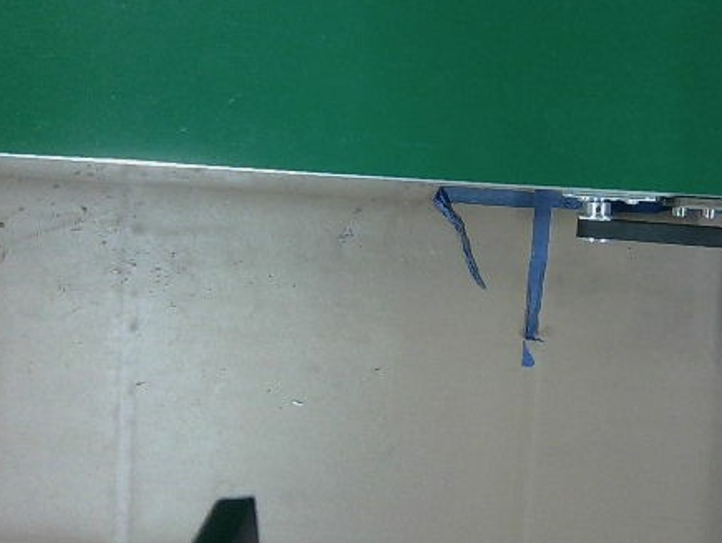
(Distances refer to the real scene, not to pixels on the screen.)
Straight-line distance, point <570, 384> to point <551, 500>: 0.074 meters.
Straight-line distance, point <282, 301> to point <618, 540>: 0.256 meters.
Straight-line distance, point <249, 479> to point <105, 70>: 0.259 meters.
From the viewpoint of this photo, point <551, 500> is 0.476 meters away.
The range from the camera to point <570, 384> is 0.465 meters.
